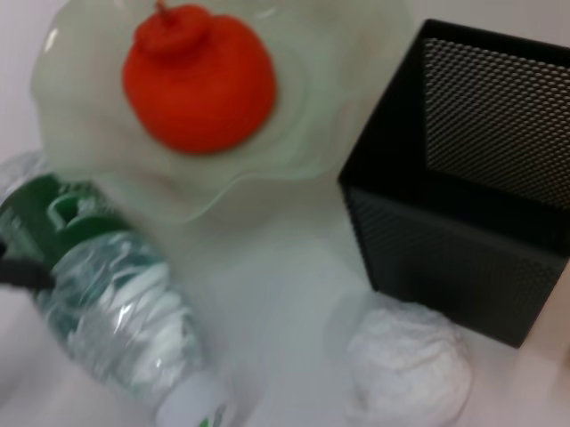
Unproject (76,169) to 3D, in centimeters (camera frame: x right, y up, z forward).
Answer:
(-11.5, 2.4, 29.1)

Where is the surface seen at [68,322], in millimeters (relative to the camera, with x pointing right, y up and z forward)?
(-100, -49, 245)

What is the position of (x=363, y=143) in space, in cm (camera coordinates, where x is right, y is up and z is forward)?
(2.5, 2.4, 18.2)

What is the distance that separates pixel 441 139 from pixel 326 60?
113 millimetres

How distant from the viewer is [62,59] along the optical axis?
33.3 cm

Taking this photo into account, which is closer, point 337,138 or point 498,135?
point 498,135

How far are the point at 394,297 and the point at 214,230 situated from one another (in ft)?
0.362

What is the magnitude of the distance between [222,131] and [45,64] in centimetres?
11.7

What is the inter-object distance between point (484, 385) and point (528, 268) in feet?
0.310

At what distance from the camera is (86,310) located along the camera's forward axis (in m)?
0.243

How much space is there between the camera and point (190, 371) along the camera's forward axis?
231 mm

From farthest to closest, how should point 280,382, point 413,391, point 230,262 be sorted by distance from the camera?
point 230,262 → point 280,382 → point 413,391

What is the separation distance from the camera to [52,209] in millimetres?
268

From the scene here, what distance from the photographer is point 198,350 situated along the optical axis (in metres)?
0.242

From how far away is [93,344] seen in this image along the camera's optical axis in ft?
0.786

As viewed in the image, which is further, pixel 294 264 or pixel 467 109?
pixel 294 264

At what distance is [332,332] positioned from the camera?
0.266 meters

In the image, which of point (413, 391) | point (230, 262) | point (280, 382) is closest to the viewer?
point (413, 391)

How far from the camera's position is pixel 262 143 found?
32.3 centimetres

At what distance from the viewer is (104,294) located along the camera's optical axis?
0.244m

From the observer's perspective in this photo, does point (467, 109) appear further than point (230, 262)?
No

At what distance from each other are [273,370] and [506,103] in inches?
6.30

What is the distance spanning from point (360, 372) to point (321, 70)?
186 millimetres
